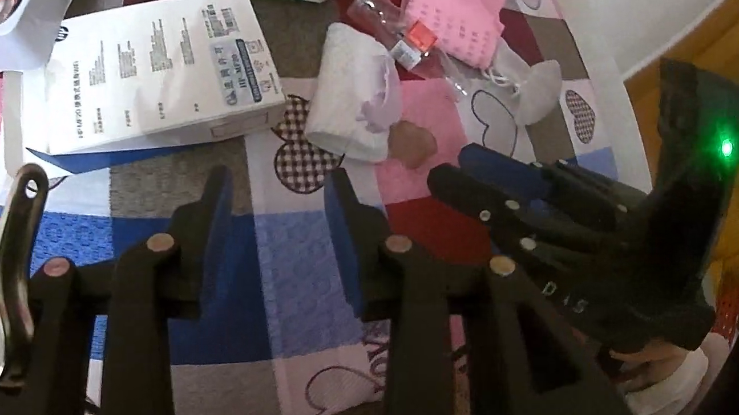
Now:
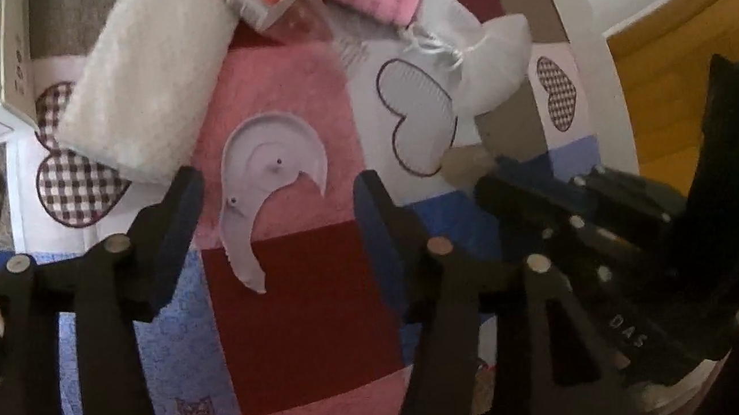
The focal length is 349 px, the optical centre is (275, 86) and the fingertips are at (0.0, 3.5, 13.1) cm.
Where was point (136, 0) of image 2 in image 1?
[344, 45]
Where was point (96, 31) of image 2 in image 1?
[309, 61]
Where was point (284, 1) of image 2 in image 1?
[427, 53]
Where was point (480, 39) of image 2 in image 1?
[529, 76]
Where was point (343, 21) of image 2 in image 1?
[451, 65]
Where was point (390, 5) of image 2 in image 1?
[478, 55]
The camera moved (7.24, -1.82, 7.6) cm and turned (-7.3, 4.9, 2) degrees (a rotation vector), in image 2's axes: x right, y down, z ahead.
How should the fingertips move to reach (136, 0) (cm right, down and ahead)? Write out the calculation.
In image 1: (344, 45)
Lens distortion: too large to triangulate
Estimated depth ≈ 11.9 cm
Right of the camera ≈ -5.2 cm
Down from the camera ≈ -3.2 cm
Offset = (right, down, depth) - fingertips = (-5.2, -3.2, 11.9) - (0.0, 3.5, 13.1) = (-5.2, -6.7, -1.2) cm
Between the fingers? no
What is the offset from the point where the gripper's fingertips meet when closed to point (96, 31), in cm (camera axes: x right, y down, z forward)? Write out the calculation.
In image 1: (309, 61)
Lens distortion: too large to triangulate
Estimated depth ≈ 12.6 cm
Right of the camera ≈ -7.2 cm
Down from the camera ≈ -2.2 cm
Offset = (right, down, depth) - fingertips = (-7.2, -2.2, 12.6) - (0.0, 3.5, 13.1) = (-7.2, -5.7, -0.5) cm
Between the fingers? no
